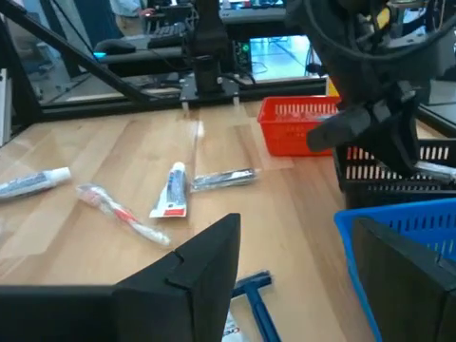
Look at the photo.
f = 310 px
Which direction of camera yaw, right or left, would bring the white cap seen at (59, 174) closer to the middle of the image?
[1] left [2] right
1
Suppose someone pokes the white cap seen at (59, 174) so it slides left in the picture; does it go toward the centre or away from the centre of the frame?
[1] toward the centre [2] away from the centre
2
